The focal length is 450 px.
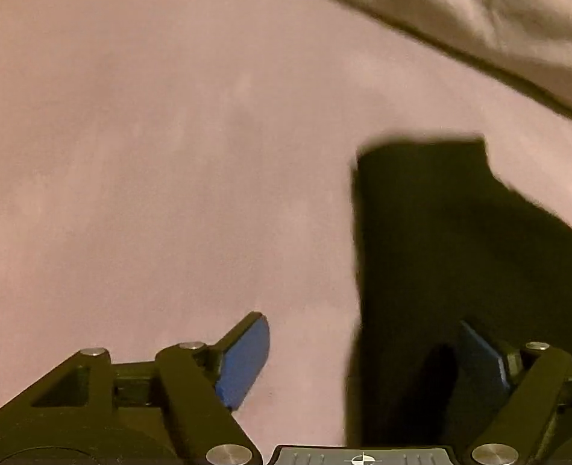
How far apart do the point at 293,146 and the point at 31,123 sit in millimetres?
130

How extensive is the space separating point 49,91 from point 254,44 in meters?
0.130

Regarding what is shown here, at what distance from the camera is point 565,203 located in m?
0.309

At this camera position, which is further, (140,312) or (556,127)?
(556,127)

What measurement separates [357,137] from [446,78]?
148 millimetres

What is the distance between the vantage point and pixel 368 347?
0.173 m

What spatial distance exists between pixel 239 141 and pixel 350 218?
65mm

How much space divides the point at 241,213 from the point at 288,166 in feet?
0.135

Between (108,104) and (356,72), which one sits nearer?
(108,104)

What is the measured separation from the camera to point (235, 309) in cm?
16.8

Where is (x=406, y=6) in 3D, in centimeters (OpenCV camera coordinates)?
(9.8, -19.5, 34.3)

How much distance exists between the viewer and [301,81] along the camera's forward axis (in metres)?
0.259

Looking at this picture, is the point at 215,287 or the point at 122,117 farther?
the point at 122,117

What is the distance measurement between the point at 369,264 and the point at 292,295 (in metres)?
0.042

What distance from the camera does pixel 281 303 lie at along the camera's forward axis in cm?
17.7

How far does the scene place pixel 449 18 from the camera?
1.141 feet

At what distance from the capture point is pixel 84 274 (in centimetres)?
15.1

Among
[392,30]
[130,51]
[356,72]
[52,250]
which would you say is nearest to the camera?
[52,250]

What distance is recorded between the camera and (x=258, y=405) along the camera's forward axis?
0.492 ft

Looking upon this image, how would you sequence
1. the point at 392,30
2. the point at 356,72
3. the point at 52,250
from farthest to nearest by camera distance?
the point at 392,30
the point at 356,72
the point at 52,250

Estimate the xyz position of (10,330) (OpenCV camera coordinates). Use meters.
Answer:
(-0.094, 0.033, 0.129)

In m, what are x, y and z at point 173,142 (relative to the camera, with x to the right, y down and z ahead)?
(-0.052, -0.040, 0.199)

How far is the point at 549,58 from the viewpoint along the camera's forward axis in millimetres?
368
